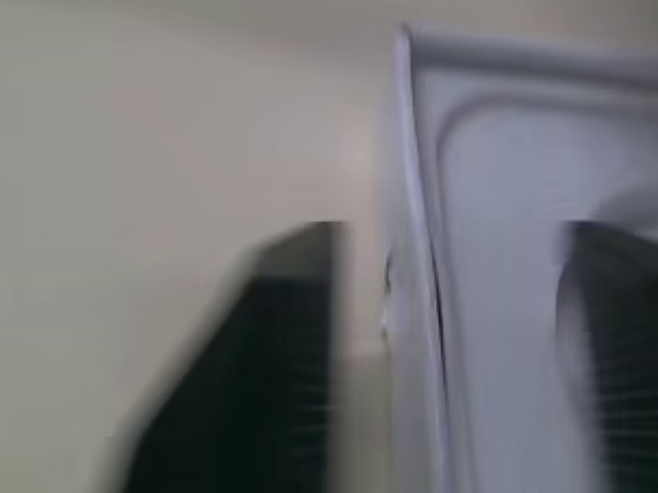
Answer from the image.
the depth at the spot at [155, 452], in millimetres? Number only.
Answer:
70
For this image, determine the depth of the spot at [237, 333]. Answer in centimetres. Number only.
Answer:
7.7
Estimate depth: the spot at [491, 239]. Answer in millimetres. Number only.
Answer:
106
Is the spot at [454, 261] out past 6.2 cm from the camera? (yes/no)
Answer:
Yes
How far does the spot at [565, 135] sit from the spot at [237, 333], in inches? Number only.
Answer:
2.4
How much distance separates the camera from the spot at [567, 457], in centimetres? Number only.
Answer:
9.6
